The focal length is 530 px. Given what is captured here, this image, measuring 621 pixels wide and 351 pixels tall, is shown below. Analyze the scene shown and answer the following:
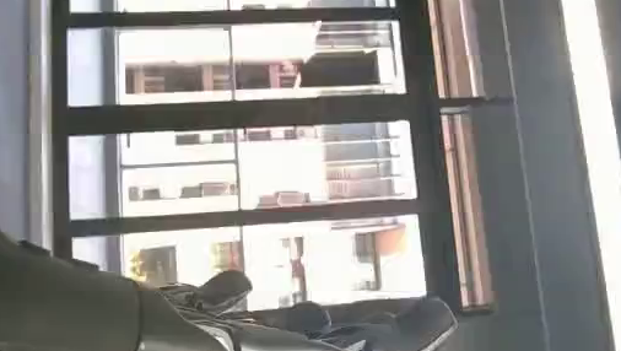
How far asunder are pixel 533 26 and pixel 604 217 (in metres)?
1.109

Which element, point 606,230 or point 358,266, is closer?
point 606,230

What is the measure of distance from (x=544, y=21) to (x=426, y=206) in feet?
3.302

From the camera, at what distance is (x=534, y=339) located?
2.381 metres

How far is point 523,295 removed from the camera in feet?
7.964

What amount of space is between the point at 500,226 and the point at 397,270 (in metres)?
0.526

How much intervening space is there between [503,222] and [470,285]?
33.4cm

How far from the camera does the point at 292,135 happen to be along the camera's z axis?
2638 mm

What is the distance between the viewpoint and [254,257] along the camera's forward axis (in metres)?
2.547

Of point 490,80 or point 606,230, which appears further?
point 490,80

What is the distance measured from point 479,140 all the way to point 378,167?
0.501 metres

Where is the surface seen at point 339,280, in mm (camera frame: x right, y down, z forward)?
(137, 500, 2531)

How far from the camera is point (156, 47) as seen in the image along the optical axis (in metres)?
2.700

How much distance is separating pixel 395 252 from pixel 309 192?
0.505 metres

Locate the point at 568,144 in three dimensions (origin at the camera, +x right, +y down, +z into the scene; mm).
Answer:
(1132, -137, 2316)

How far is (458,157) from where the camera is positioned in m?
2.649

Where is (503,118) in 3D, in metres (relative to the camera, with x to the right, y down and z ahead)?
(0.935, -0.277, 2.566)

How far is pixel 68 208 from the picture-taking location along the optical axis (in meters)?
2.411

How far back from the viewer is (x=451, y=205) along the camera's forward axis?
8.307 ft

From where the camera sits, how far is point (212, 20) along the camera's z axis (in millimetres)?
2621
